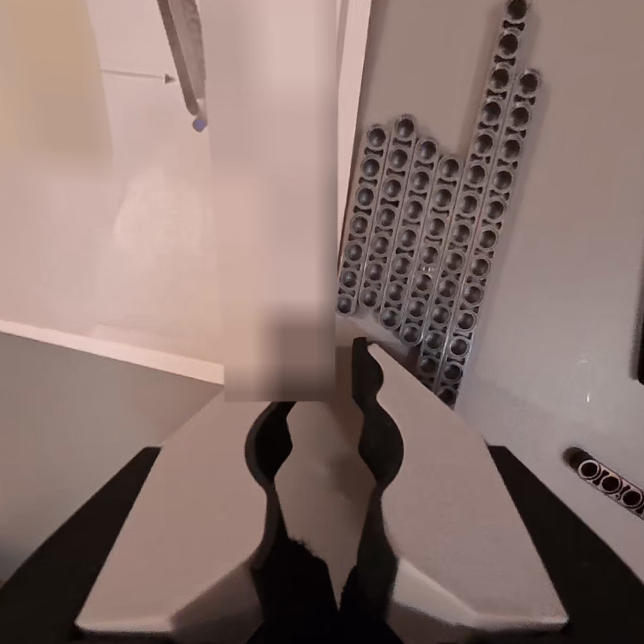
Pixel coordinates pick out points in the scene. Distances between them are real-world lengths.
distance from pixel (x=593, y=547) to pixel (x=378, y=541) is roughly 0.034 metres
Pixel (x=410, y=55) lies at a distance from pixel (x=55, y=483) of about 0.197 metres.
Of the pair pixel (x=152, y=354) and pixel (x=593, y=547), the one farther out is pixel (x=152, y=354).
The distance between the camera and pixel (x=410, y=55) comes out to 0.150 metres.
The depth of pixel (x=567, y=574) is 0.064 metres.
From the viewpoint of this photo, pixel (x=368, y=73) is 0.153 metres away.
